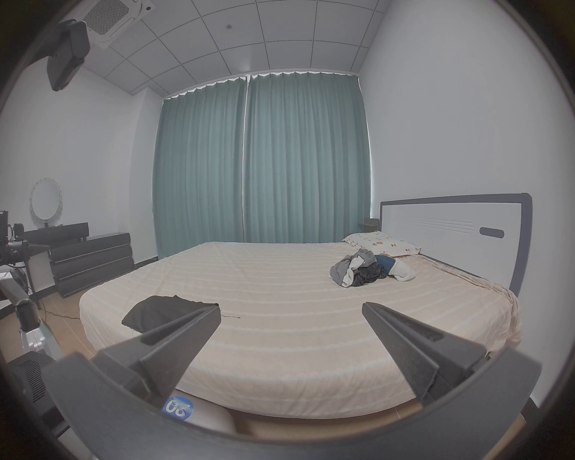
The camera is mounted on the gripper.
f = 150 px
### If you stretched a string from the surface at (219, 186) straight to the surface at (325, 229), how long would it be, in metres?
1.546 metres

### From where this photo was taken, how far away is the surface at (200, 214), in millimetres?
2039 millimetres

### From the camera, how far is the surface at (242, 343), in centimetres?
35.2 centimetres

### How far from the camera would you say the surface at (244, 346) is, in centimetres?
34.2 centimetres

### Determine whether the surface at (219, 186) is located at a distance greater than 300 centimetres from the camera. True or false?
False

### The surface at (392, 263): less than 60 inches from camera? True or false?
True

